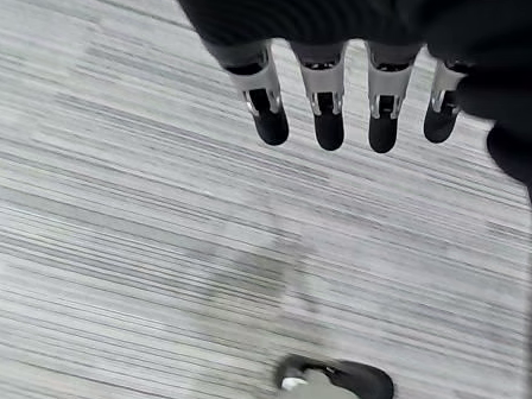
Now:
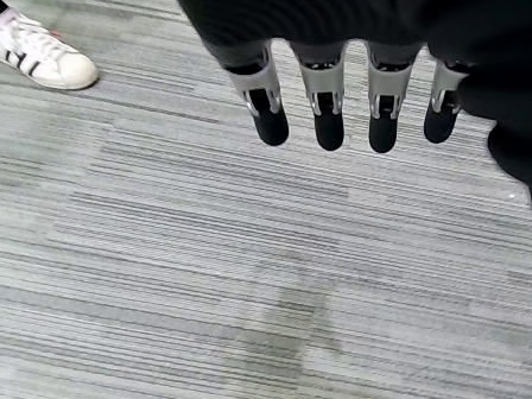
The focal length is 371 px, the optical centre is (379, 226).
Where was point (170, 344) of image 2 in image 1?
[161, 256]
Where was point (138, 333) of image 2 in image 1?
[129, 242]
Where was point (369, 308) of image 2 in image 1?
[354, 241]
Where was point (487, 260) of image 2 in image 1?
[469, 209]
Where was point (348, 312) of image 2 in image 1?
[332, 244]
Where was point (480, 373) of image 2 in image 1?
[449, 309]
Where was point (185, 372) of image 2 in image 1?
[176, 282]
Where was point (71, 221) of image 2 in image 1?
[57, 124]
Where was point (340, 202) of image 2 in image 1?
hidden
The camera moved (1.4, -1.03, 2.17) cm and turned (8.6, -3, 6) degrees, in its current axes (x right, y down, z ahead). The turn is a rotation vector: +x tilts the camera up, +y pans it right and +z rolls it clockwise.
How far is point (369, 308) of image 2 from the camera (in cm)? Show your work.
Same point in image 1: (354, 241)
Lens distortion: small
Without the rotation = (354, 241) rotated by (-8.6, 3, -6) degrees = (378, 299)
Shift in x = 378 - 369 = 9 px, too small to triangulate
Depth: about 62.1 cm
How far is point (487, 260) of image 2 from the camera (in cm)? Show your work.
Same point in image 1: (469, 209)
Lens distortion: small
Without the rotation = (469, 209) rotated by (-8.6, 3, -6) degrees = (491, 254)
Shift in y = 254 - 260 = -6 px, too small to triangulate
Depth: about 69.1 cm
